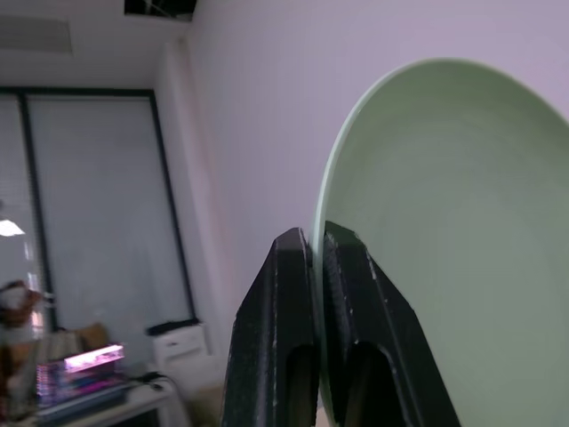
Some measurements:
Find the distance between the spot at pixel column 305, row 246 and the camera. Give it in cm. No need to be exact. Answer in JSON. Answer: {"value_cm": 8}
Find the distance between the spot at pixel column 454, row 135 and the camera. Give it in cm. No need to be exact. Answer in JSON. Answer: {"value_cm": 14}
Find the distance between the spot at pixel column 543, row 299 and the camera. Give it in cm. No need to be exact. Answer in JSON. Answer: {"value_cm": 14}
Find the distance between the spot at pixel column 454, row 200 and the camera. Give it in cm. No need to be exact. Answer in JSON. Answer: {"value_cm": 14}
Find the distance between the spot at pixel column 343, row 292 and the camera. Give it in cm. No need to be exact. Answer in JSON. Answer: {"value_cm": 7}
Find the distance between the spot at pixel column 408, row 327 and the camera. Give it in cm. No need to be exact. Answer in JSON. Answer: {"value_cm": 6}
